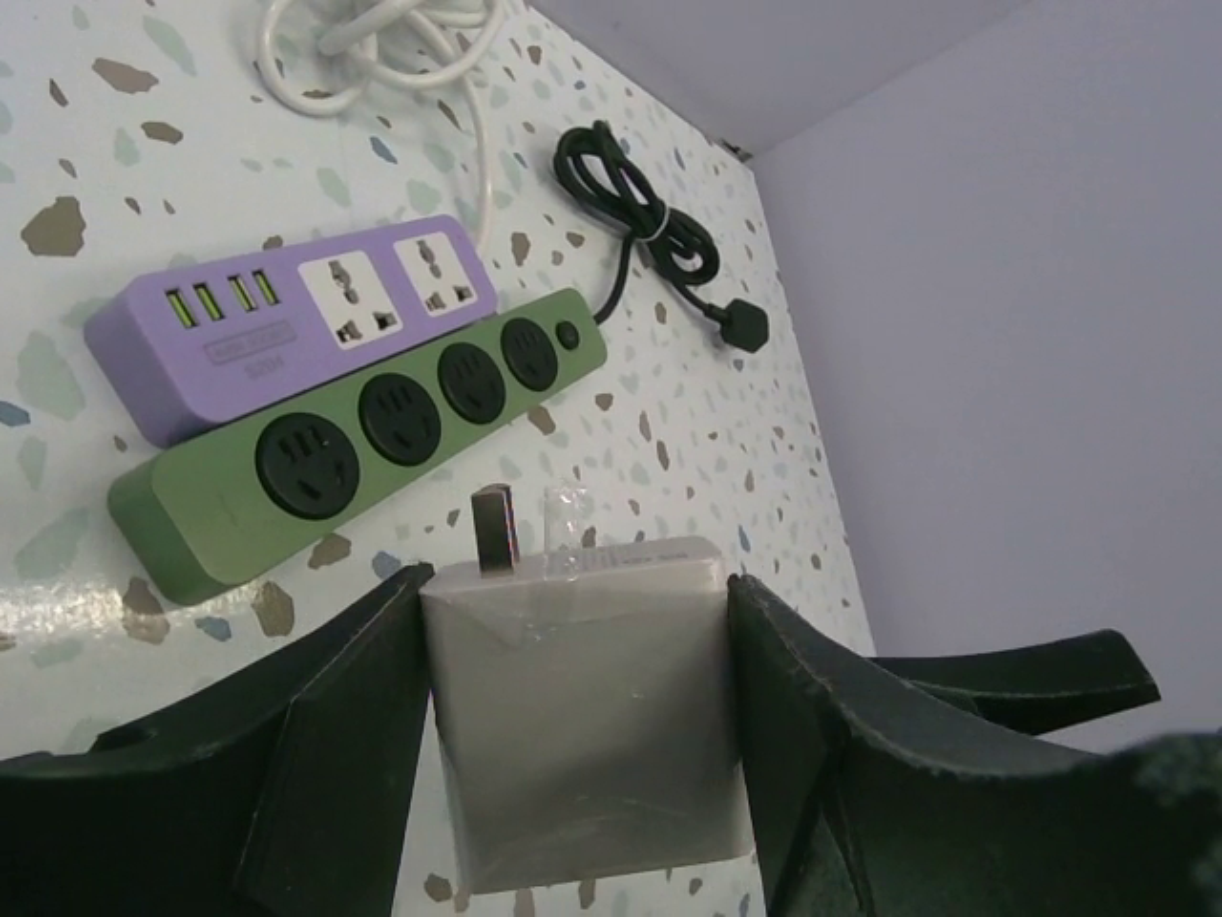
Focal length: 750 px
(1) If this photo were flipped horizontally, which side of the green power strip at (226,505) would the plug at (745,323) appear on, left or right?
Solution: left
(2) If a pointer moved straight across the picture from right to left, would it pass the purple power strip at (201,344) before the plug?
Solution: no
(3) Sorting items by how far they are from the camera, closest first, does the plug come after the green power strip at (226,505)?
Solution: yes
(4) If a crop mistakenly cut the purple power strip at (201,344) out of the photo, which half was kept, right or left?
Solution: right
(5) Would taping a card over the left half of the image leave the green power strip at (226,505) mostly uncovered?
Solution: no
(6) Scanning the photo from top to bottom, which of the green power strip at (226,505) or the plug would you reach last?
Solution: the green power strip
